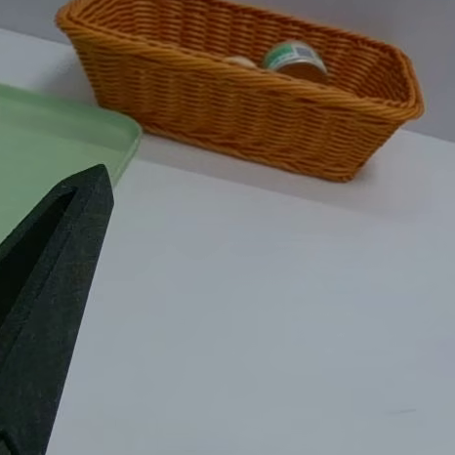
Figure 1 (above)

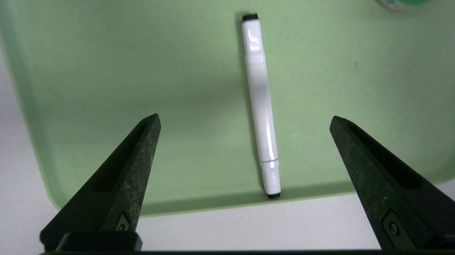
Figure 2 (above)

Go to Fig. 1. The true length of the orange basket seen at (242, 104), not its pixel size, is 26.6 centimeters.
